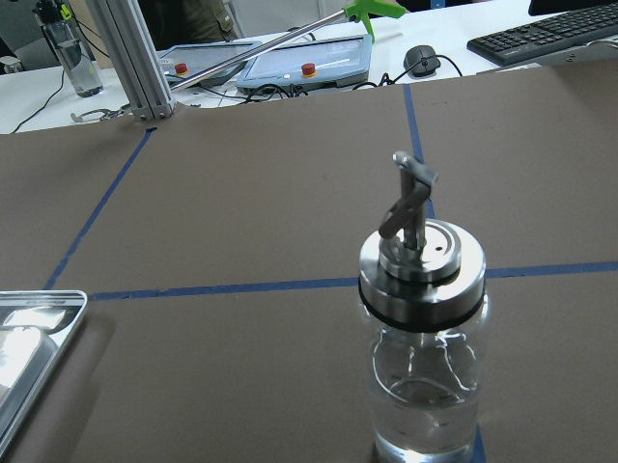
Okay, how far behind the point at column 396, row 319 does the point at column 579, row 332 sit, in cm? Round it.
15

Can you tell if the point at column 428, row 133 is more than 39 centimetres away from the camera?
Yes.

Is it the case that the point at column 550, row 242 lies farther from the camera than the point at column 588, row 154?
No.

How much is the distance from the point at column 550, row 242 to the point at column 431, row 208, in cm? Round it.
11

What is the distance between the camera and the point at column 325, row 236, in cm? Round it.
45

